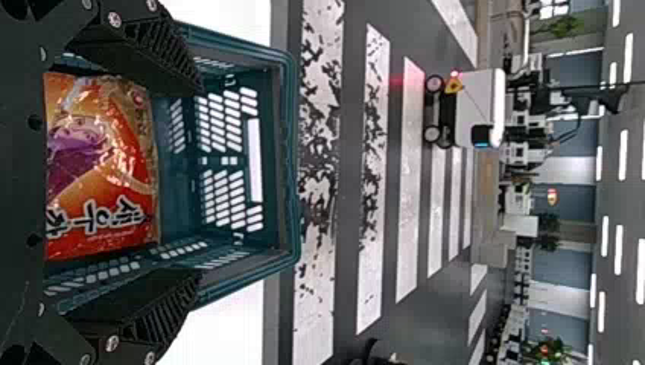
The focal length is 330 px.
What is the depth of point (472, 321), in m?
6.279
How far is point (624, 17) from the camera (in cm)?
838.3
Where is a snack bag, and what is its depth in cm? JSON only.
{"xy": [101, 148], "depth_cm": 28.4}
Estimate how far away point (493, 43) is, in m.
6.159
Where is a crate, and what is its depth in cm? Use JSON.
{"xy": [238, 234], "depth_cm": 36.4}
